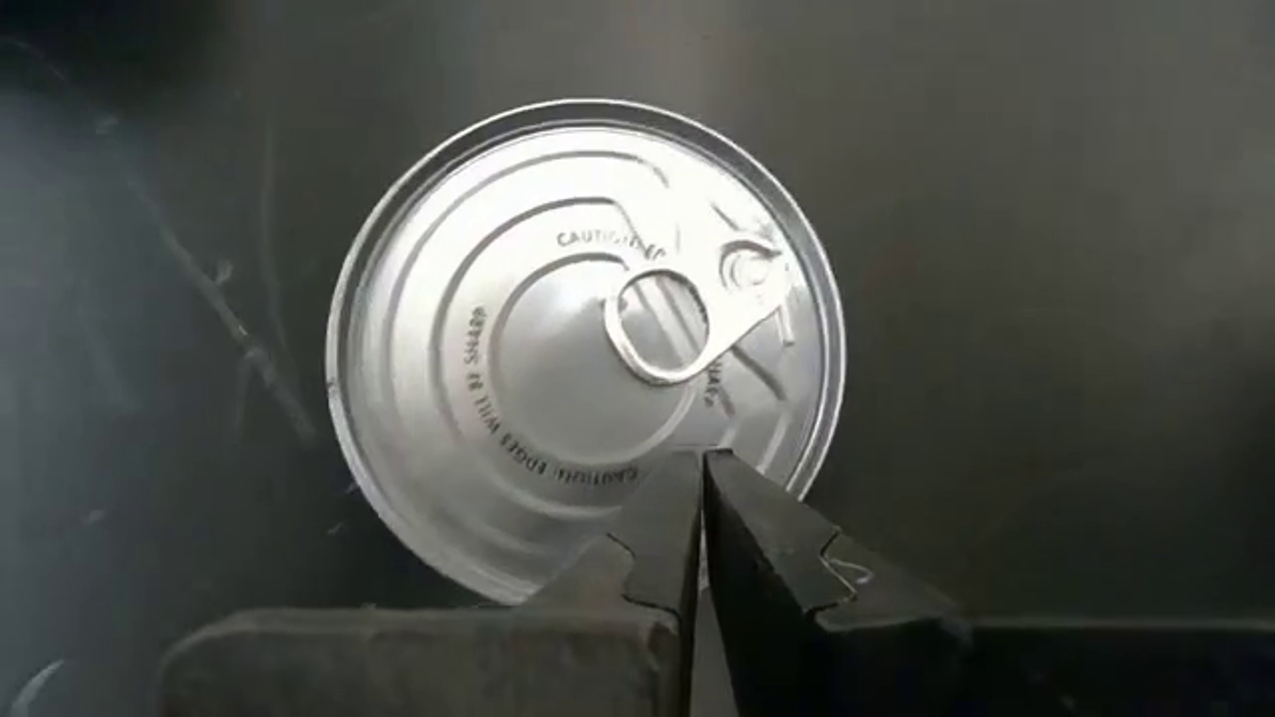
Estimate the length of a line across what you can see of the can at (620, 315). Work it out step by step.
True size ≈ 10.4 cm
Endpoints: (335, 423), (818, 242)
Apparent size = √((818 − 335)² + (423 − 242)²) = 516 px
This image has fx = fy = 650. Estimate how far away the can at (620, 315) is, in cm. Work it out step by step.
Depth = focal length × true size / apparent size = 650 × 10.4 / 516 = 13.1 cm
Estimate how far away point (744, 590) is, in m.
0.078
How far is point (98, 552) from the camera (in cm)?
12.8
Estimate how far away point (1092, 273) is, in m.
0.153
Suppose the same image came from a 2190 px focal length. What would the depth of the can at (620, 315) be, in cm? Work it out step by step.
Depth = focal length × true size / apparent size = 2190 × 10.4 / 516 = 44.1 cm
